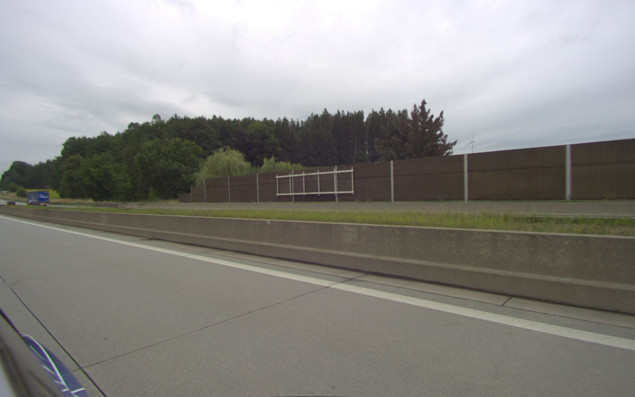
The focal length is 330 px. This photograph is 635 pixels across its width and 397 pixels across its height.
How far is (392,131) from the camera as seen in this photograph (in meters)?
31.5

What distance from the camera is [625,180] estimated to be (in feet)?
61.2

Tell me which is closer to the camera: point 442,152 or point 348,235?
point 348,235

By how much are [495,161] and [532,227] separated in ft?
65.6

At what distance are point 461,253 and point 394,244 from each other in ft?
4.06

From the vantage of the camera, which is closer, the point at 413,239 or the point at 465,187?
the point at 413,239

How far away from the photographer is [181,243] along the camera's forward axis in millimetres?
11803

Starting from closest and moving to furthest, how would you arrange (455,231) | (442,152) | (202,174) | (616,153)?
(455,231) < (616,153) < (442,152) < (202,174)

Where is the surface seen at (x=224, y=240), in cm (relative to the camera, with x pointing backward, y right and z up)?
(-1011, -269, -128)

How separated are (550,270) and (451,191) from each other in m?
21.4

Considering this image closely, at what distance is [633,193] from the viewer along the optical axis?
60.7 feet

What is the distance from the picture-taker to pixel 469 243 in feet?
18.4

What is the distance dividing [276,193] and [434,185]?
59.3 ft

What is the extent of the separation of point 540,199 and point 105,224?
2605 cm

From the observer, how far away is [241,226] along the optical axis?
968 cm

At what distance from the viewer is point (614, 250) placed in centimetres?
438

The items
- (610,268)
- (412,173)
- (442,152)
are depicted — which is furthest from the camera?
(442,152)

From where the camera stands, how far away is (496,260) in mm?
5275

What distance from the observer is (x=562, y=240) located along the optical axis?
4.74 metres

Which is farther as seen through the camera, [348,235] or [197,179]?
[197,179]

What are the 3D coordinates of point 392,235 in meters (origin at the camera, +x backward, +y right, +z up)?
(-6.55, 1.58, -0.73)

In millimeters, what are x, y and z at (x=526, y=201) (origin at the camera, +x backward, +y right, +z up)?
(-21851, 14157, -288)

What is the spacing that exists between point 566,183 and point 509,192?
3108 mm
